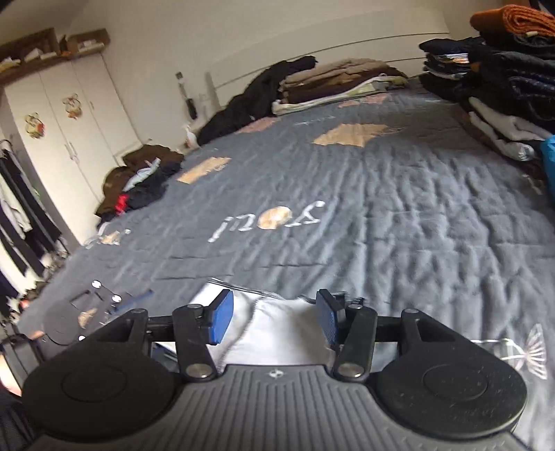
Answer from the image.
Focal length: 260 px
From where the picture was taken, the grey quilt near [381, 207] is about 14.0 in away.
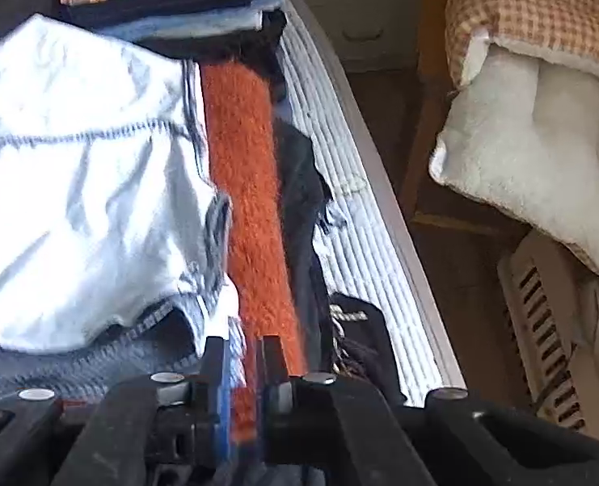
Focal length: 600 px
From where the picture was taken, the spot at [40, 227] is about 9.0 in away.
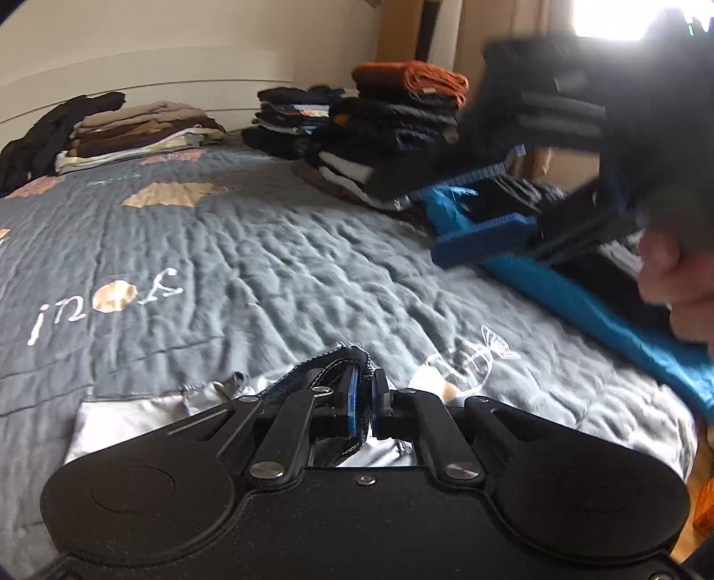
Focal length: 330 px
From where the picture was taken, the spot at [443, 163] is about 3.7 in away.
